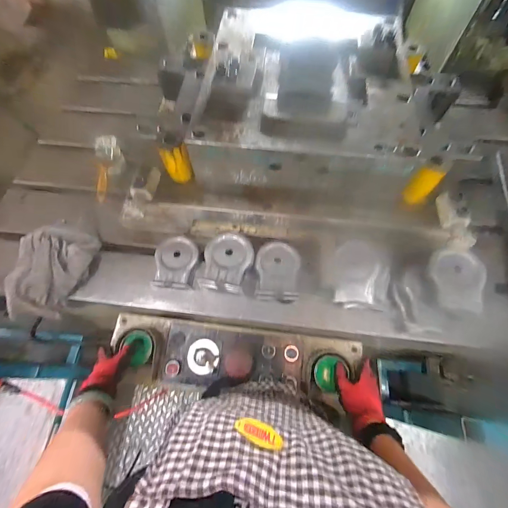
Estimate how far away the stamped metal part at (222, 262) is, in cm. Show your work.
Edge pixels: (234, 233), (220, 291)
Actual span: about 12.3 cm
Apparent span = sqrt((234 - 220)^2 + (291 - 233)^2) = 60 px
Focal length: about 290 px
Distance from the camera = focal length * actual span / apparent span = 290 * 12.3 / 60 = 59.5 cm
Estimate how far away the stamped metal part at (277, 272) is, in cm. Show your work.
Edge pixels: (279, 241), (279, 302)
Actual span: about 13.1 cm
Apparent span = 302 - 241 = 61 px
Distance from the camera = focal length * actual span / apparent span = 290 * 13.1 / 61 = 62.3 cm
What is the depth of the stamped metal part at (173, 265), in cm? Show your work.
Edge pixels: (176, 236), (176, 288)
Actual span: about 11.3 cm
Apparent span = 288 - 236 = 52 px
Distance from the camera = focal length * actual span / apparent span = 290 * 11.3 / 52 = 63.0 cm
